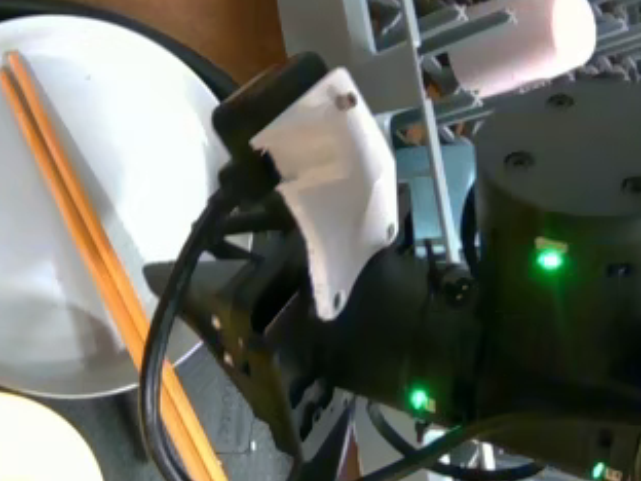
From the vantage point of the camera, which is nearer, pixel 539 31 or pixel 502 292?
pixel 502 292

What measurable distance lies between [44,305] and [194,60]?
0.152 metres

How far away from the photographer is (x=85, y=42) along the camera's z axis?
1.104 ft

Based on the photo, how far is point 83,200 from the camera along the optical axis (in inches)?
13.13

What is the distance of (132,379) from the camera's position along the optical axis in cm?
33.4

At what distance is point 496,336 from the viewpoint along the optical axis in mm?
197

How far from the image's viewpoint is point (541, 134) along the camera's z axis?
0.166 metres

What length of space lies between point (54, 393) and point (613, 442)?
23.8cm

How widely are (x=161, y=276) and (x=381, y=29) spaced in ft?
0.680

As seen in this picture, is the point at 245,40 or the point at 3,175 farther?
the point at 245,40

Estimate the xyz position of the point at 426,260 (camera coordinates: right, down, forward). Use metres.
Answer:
(0.038, 0.007, 0.242)

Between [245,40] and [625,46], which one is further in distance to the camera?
[625,46]

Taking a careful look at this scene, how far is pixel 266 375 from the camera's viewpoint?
22.8 centimetres

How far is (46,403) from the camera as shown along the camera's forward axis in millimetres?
324

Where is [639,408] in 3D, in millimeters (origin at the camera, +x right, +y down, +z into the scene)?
(88, 46, 184)

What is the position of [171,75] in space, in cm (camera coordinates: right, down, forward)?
(-8.1, -9.0, 36.1)

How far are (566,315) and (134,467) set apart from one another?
0.261 m

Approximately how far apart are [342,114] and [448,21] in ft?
0.987

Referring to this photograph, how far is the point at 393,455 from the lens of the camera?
0.423 m

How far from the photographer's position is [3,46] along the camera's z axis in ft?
1.031

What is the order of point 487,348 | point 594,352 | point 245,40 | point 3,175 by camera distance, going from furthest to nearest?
point 245,40 > point 3,175 > point 487,348 > point 594,352

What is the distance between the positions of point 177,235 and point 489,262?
23.4cm

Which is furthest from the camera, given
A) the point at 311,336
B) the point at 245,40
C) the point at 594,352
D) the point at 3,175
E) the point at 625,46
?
the point at 625,46
